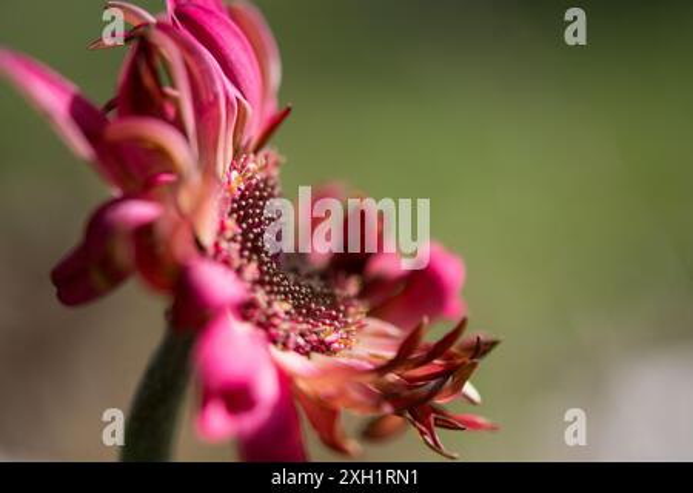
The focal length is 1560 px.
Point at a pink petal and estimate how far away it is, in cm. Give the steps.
Location: (205, 97)
Endpoints: (165, 23), (227, 162)
Apparent size = √((227 − 165)² + (162 − 23)²) = 152 px
Actual size ≈ 2.0 cm
Distance from the camera = focal length × actual size ÷ apparent size = 1560 × 2.0 ÷ 152 = 20.5 cm
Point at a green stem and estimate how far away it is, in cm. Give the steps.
Location: (159, 402)
Endpoints: (139, 461), (180, 333)
Apparent size = √((180 − 139)² + (461 − 333)²) = 134 px
Actual size ≈ 1.7 cm
Distance from the camera = focal length × actual size ÷ apparent size = 1560 × 1.7 ÷ 134 = 19.8 cm
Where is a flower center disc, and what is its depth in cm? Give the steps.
Location: (282, 275)
Endpoints: (227, 181), (333, 353)
Apparent size = √((333 − 227)² + (353 − 181)²) = 202 px
Actual size ≈ 2.9 cm
Distance from the camera = focal length × actual size ÷ apparent size = 1560 × 2.9 ÷ 202 = 22.4 cm
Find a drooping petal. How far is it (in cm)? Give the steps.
Location: (245, 393)
Endpoints: (211, 322), (276, 461)
Apparent size = √((276 − 211)² + (461 − 322)²) = 153 px
Actual size ≈ 1.7 cm
Distance from the camera = focal length × actual size ÷ apparent size = 1560 × 1.7 ÷ 153 = 17.3 cm
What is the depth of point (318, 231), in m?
0.256
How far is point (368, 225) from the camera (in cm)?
25.4
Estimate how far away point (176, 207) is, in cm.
18.5
